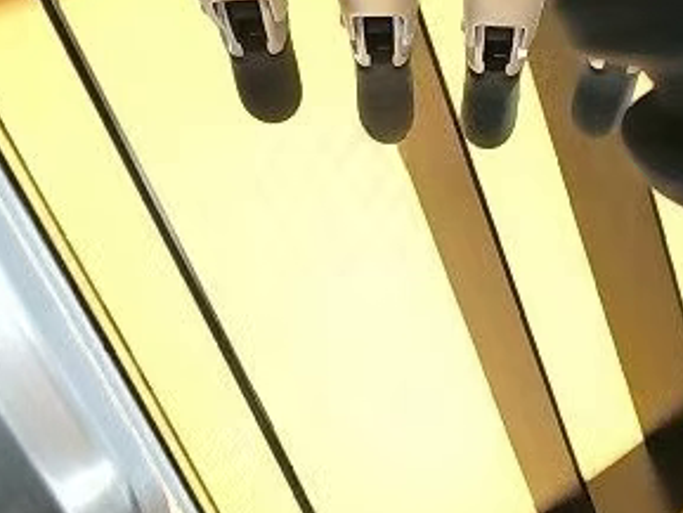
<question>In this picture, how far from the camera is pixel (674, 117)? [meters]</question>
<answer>Relative to the camera, pixel (674, 117) sits at a depth of 0.061 m.</answer>
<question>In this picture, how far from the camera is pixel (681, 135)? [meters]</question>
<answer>Relative to the camera, pixel (681, 135) sits at a depth of 0.060 m.</answer>
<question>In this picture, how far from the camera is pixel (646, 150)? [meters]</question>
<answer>Relative to the camera, pixel (646, 150) sits at a depth of 0.066 m.</answer>
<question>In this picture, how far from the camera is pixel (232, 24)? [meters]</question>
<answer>Relative to the camera, pixel (232, 24) sits at a depth of 0.143 m.</answer>
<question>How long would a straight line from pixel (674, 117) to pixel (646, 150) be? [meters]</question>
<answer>A string stretched from pixel (674, 117) to pixel (646, 150) would measure 0.005 m.</answer>
